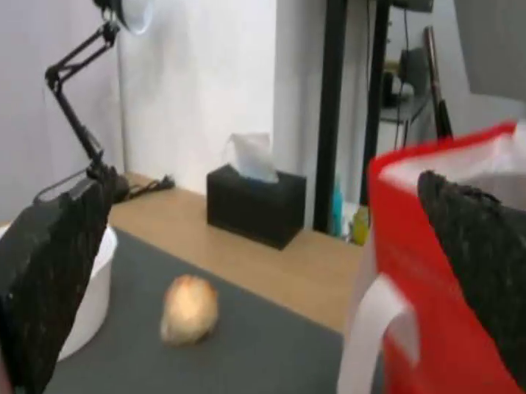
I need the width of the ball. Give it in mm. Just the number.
84
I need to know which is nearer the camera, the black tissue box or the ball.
ball
